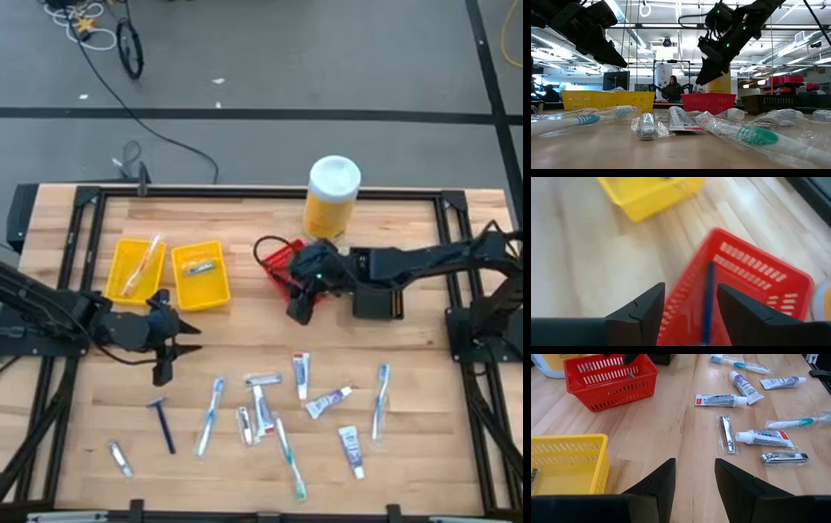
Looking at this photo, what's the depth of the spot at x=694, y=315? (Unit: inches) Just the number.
7.2
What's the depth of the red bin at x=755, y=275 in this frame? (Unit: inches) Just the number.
7.3
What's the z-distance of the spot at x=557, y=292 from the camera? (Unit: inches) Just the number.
7.5
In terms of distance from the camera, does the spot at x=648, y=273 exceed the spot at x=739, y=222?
no
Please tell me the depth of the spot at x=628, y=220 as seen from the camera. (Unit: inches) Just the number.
9.3
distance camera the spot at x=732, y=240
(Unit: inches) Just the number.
6.6
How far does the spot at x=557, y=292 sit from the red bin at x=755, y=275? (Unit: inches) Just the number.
9.8
